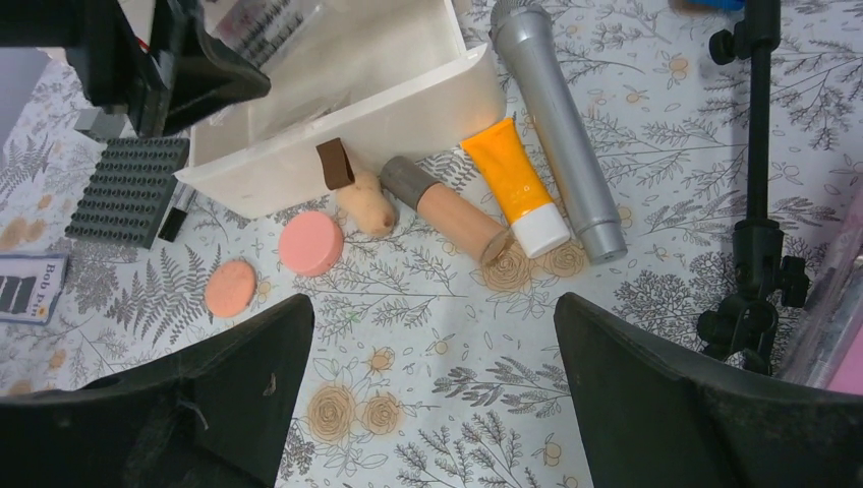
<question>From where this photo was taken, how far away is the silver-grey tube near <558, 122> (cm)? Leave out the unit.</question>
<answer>31.4</answer>
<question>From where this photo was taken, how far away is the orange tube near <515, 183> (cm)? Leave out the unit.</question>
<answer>32.2</answer>
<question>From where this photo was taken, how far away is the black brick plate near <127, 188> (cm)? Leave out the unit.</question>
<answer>47.7</answer>
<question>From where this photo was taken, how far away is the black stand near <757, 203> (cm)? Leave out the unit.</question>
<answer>24.7</answer>
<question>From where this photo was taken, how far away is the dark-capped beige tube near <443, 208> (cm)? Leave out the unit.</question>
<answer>32.4</answer>
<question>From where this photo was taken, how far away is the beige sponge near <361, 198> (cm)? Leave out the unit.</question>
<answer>34.3</answer>
